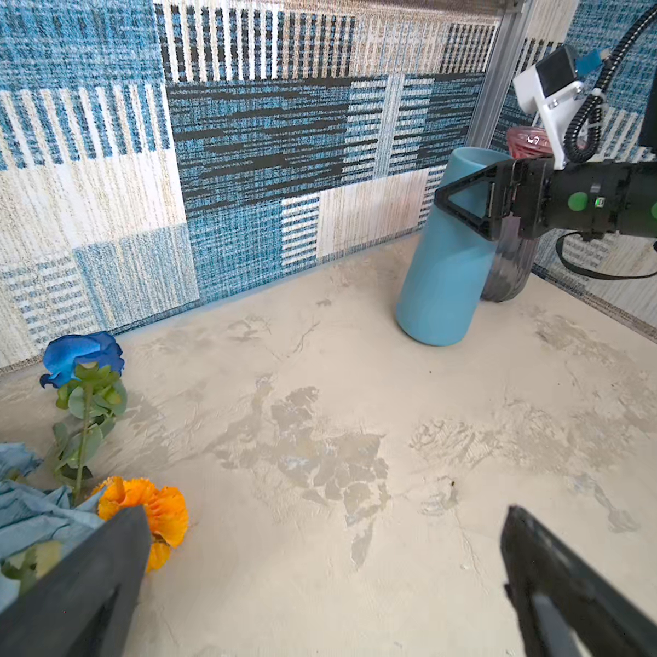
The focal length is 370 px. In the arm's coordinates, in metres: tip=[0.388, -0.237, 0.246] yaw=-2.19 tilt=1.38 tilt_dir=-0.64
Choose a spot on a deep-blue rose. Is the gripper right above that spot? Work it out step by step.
Deep-blue rose: pixel (80, 354)
Going straight down, the gripper lands: below the picture
Offset right in the picture ≈ -0.212 m
Offset up in the picture ≈ 0.216 m
Picture right, in the arm's axes = (cos(yaw), sin(yaw)) = (cos(-2.19), sin(-2.19)) = (-0.580, -0.814)
Picture up, in the arm's axes = (-sin(yaw), cos(yaw)) = (0.814, -0.580)
Move = offset right × picture right + offset up × picture up = -0.212 × (-0.580, -0.814) + 0.216 × (0.814, -0.580) = (0.299, 0.047) m
Goal = tip + move = (0.388, -0.237) + (0.299, 0.047) = (0.687, -0.190) m
Distance to move = √(0.299² + 0.047²) = 0.303 m
Lined up (within 0.02 m)? 0.303 ≥ 0.02, so no
